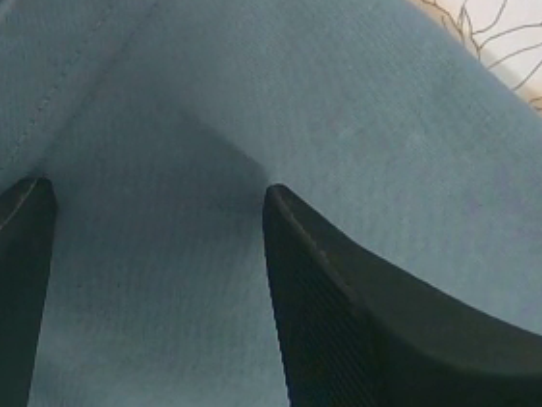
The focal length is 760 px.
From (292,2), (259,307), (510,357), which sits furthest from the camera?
(259,307)

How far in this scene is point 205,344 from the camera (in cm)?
16.2

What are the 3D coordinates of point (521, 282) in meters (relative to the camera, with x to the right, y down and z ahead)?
(0.053, 0.016, 0.176)

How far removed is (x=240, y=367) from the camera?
165 mm

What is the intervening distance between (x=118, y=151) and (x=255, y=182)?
2.8 centimetres

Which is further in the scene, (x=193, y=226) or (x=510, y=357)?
(x=193, y=226)

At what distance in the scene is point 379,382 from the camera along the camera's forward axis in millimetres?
73

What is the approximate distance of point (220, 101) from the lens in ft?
0.474

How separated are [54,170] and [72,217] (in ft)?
0.033

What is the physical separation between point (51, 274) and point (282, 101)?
0.189 ft

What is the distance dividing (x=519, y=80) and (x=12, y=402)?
0.388 feet

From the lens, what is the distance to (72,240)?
0.149 m

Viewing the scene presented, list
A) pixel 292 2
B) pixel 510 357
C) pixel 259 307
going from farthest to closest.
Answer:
pixel 259 307 → pixel 292 2 → pixel 510 357

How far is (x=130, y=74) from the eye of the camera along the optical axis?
0.140m

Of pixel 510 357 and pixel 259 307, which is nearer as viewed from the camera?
pixel 510 357

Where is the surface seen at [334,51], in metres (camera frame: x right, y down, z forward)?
(0.012, -0.029, 0.146)

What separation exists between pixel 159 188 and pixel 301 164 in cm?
2.9

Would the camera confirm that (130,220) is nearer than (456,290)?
Yes

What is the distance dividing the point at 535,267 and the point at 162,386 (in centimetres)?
8.4

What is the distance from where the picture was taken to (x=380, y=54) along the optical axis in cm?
14.8

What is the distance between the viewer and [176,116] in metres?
0.144

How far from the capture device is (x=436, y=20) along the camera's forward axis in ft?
0.513

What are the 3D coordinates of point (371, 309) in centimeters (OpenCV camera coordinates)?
(1.1, 1.1, 8.8)
